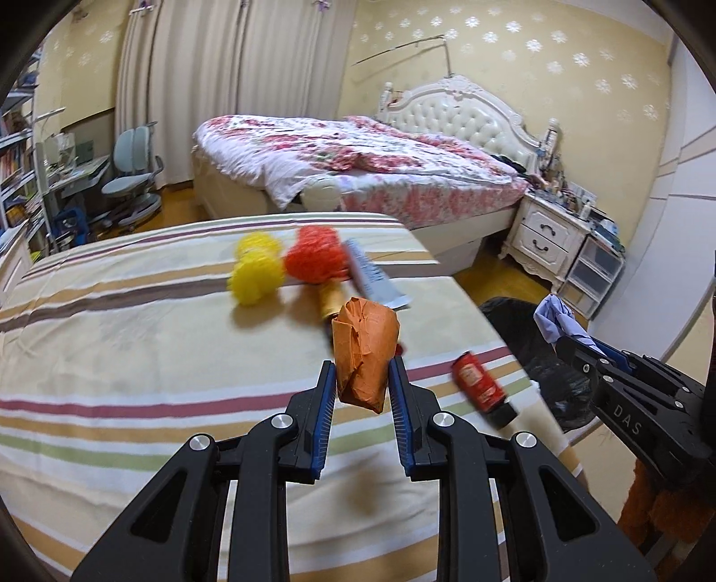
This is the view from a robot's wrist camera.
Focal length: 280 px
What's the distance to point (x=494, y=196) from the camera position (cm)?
127.0 cm
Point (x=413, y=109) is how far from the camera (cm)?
222.3 cm
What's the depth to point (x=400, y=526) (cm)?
12.3 cm
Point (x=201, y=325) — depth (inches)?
8.6 in
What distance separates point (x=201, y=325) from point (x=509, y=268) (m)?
1.992 m
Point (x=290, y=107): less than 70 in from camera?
no
